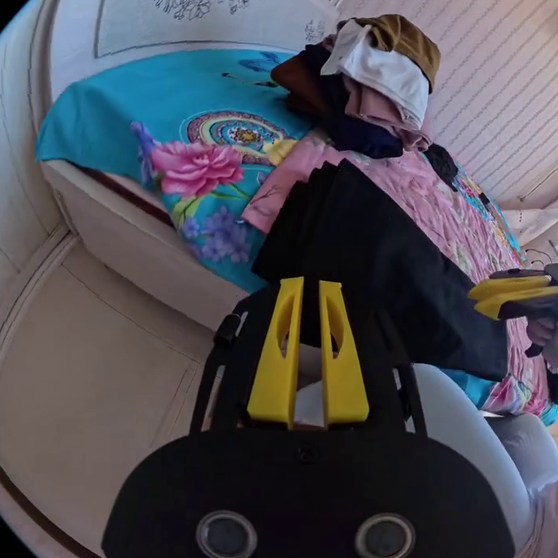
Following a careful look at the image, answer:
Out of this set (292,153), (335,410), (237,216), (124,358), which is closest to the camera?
(335,410)

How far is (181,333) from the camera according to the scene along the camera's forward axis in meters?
0.735

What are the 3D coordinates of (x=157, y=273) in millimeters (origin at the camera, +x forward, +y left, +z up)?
(418, 245, 10)

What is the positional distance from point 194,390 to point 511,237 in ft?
7.371

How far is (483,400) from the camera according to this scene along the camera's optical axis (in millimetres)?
353

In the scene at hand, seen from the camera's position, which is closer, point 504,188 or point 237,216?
point 237,216

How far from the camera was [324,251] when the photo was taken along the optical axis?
0.272 meters

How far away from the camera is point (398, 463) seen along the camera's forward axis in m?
0.038

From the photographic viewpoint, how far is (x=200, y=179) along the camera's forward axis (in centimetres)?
27.4

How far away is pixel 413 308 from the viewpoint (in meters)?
0.289

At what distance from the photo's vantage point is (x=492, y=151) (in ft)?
3.843

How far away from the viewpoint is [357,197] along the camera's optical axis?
28.5 centimetres

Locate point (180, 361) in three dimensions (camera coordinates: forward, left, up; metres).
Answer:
(0.695, 0.339, -0.273)

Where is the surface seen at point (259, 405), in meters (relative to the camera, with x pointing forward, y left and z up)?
(0.063, 0.007, -0.039)

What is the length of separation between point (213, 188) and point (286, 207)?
0.101 metres

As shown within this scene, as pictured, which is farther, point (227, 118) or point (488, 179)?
point (488, 179)

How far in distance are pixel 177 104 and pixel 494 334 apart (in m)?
0.836

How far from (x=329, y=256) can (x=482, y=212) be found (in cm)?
132.8

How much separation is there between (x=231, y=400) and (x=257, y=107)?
564 mm

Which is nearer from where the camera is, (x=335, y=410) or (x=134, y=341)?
(x=335, y=410)

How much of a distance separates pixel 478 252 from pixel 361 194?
2.037 feet

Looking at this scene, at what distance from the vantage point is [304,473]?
0.041m

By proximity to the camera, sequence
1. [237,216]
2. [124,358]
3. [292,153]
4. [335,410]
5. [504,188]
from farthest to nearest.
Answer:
[504,188] → [124,358] → [292,153] → [237,216] → [335,410]
